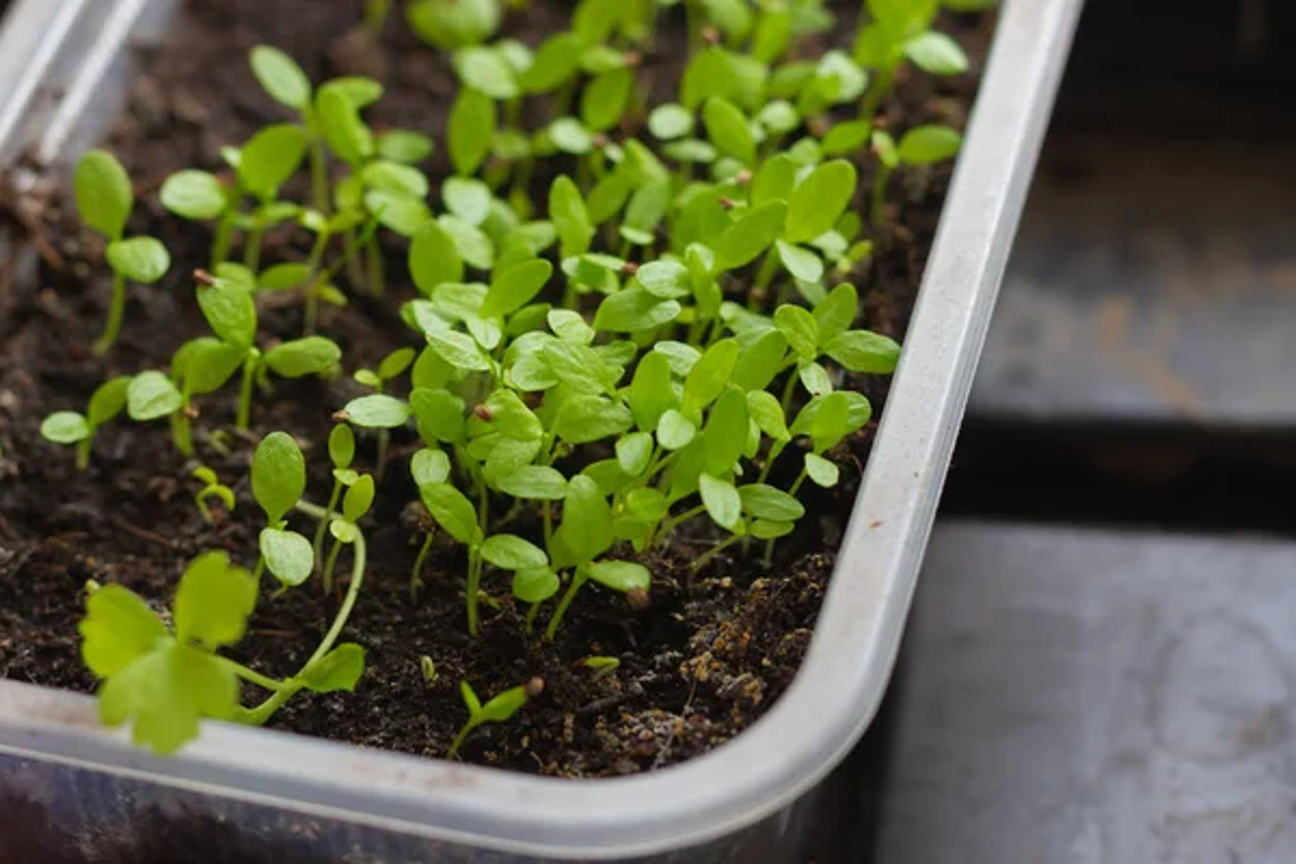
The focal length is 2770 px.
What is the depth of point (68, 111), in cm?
39.1
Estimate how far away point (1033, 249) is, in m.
0.449
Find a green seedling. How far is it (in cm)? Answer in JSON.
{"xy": [191, 657], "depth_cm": 28.2}
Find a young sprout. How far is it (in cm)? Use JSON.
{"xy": [111, 223], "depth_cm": 35.6}
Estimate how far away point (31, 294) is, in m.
0.380
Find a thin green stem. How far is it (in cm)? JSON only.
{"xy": [329, 636], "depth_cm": 32.0}
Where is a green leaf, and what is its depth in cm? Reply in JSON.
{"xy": [169, 696], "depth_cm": 28.2}
